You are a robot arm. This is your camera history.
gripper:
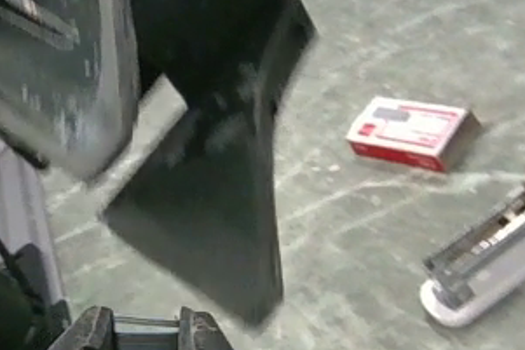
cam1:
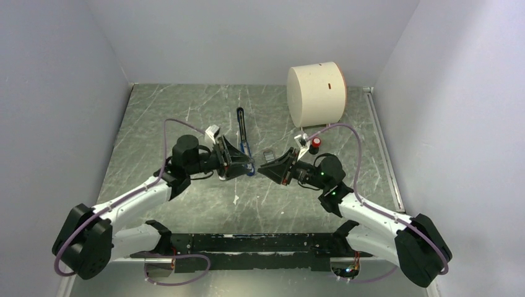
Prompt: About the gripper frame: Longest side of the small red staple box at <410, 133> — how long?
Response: 7.3 centimeters

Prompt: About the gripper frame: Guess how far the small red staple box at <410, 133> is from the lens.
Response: 44.2 centimeters

